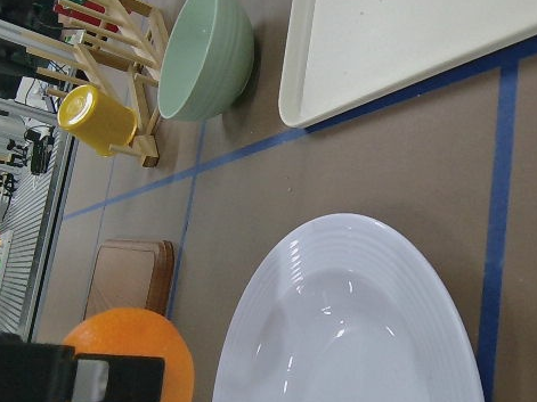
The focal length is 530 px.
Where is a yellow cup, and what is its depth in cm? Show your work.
Location: (89, 115)
Opposite edges: (83, 142), (111, 98)
Size in pixels = sqrt((111 - 83)^2 + (142 - 98)^2) = 52 px
Real size: about 6.5 cm
Distance from the camera = focal length * real size / size in pixels = 530 * 6.5 / 52 = 66.2 cm
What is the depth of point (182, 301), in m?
0.523
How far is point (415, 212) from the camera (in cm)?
28.4
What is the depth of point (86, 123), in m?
0.649
